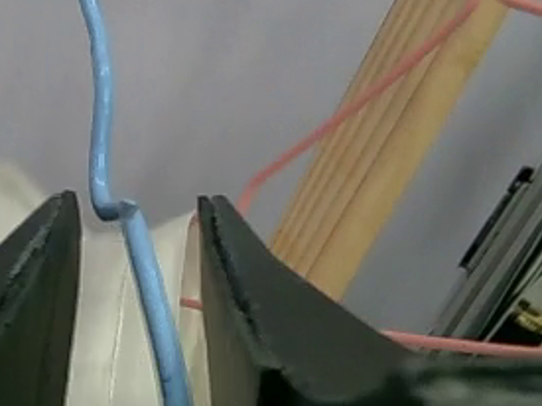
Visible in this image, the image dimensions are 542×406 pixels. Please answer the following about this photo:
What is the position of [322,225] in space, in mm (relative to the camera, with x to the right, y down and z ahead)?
(22, 10, 364)

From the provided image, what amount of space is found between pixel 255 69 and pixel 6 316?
51.5 centimetres

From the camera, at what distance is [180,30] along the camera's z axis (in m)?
0.541

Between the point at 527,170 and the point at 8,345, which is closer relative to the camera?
the point at 8,345

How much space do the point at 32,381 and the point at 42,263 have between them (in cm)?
1.7

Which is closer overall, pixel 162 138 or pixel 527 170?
pixel 162 138

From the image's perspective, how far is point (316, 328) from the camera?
8.6 centimetres

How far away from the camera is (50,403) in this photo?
10.6 centimetres

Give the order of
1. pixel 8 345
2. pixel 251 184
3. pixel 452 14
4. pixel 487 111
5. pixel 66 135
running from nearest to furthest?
pixel 8 345 < pixel 452 14 < pixel 66 135 < pixel 251 184 < pixel 487 111

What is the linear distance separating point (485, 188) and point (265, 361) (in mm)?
703

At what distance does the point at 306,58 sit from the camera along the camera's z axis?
0.601 meters

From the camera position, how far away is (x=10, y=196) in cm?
54.8

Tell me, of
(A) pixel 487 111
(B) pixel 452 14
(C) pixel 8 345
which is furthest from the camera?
(A) pixel 487 111

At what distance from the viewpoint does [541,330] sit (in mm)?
888

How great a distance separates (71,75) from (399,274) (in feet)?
1.276

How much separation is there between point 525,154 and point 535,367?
0.741 m

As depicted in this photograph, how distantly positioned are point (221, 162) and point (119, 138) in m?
0.092

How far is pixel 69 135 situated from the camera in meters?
0.549

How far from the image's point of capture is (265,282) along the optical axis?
0.328 ft

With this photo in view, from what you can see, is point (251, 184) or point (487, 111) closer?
point (251, 184)

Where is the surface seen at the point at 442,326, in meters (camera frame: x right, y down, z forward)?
(0.167, 0.120, 0.813)

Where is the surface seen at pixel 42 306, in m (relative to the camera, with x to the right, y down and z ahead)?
(-0.030, 0.013, 0.099)

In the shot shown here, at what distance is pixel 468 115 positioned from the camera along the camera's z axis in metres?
0.690
